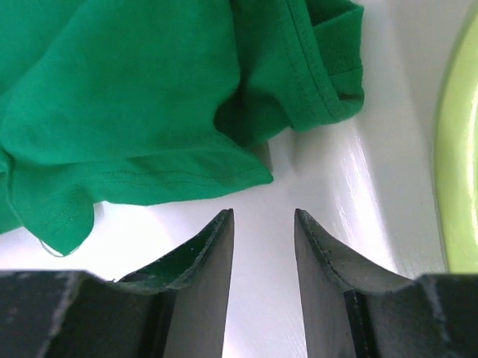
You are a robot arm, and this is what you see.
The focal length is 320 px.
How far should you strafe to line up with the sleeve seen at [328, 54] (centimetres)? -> Right: 2.7 cm
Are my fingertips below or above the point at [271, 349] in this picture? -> Above
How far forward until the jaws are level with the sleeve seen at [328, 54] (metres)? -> 0.038 m
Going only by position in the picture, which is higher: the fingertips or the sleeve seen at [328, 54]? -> The sleeve seen at [328, 54]
